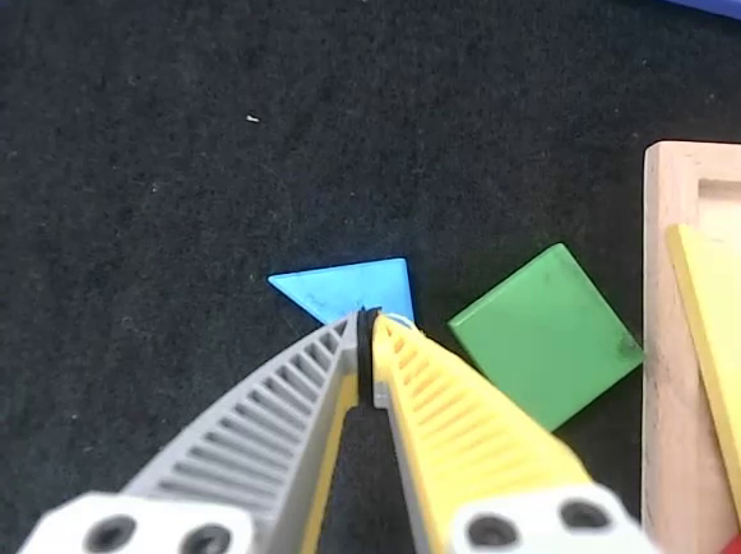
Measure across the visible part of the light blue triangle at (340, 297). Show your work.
Actual size ≈ 2.8 cm
Endpoints: (297, 303), (409, 288)
Apparent size = √((409 − 297)² + (303 − 288)²) = 113 px
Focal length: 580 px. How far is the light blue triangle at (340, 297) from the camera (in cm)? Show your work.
Depth = focal length × actual size ÷ apparent size = 580 × 2.8 ÷ 113 = 14.4 cm
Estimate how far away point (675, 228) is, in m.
0.147
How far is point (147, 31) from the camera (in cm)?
15.6
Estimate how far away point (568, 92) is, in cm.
15.7
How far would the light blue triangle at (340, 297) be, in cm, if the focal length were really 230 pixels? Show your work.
Depth = focal length × actual size ÷ apparent size = 230 × 2.8 ÷ 113 = 5.7 cm
